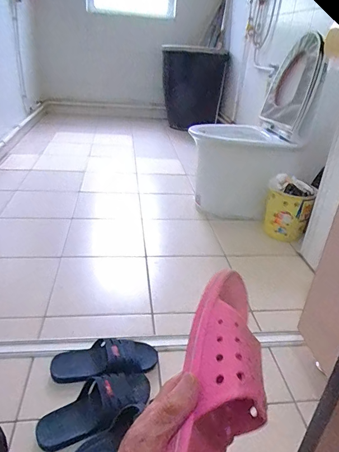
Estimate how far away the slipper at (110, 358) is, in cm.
94.1
